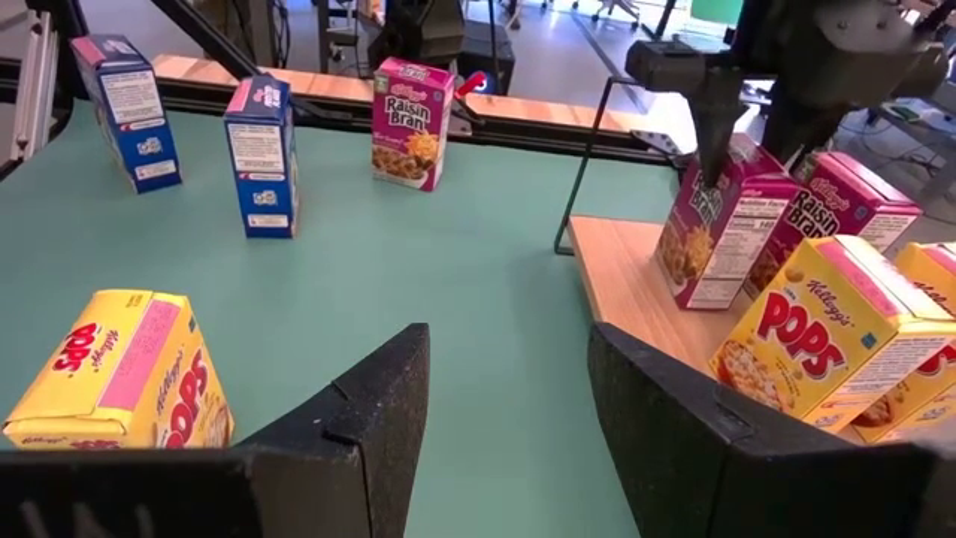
Quick one: is the pink Raisin Bran cereal box at (413, 87) under 4.2 centimetres wide? Reply YES or NO. NO.
Kindly provide the distance between the yellow box at (841, 328) and the pink Raisin Bran cereal box at (413, 87). About 39.5 centimetres.
Roughly how long would you say the pink Raisin Bran cereal box at (413, 87) is? About 12.6 centimetres.
